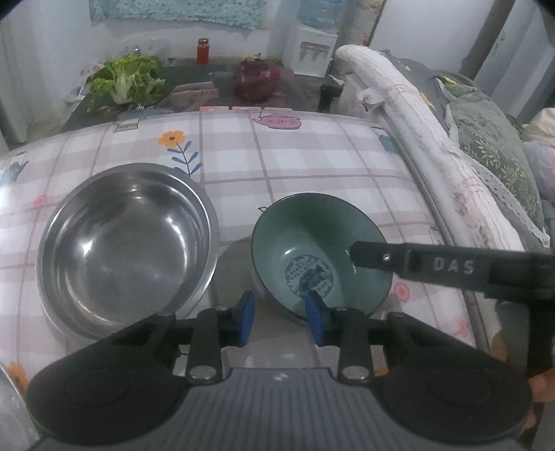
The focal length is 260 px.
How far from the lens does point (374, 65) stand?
17.97 inches

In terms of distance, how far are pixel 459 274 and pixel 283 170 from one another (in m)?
0.242

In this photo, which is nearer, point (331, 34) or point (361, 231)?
point (361, 231)

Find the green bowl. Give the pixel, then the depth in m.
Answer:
(312,257), 0.201 m

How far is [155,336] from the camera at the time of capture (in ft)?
0.240

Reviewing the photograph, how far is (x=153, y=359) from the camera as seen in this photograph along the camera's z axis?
0.200 feet

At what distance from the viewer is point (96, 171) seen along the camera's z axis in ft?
0.840

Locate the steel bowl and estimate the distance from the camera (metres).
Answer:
[128, 250], 0.214 metres

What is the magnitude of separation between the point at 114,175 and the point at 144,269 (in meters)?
0.094

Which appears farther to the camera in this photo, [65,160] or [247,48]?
[247,48]

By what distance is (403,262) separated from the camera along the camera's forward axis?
0.132 metres

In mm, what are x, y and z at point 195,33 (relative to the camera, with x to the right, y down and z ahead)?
(-580, -1395, 1303)

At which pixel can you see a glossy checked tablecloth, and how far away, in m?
(312, 163), 0.324 m

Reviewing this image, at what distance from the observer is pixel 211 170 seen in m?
0.288

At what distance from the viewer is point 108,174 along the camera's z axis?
0.662 feet

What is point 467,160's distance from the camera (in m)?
0.321

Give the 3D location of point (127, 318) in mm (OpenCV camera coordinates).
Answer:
(-128, 70, 184)

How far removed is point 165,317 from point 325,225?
144 mm

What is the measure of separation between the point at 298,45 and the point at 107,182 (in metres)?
1.648

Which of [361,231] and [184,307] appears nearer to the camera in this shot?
[184,307]
